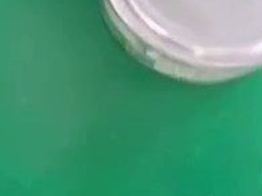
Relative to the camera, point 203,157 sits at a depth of 0.183 m.
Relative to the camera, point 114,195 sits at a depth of 0.177 m.
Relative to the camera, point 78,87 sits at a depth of 0.183 m.
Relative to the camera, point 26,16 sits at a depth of 0.186 m.
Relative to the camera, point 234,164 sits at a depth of 0.183 m.
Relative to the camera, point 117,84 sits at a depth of 0.184 m.
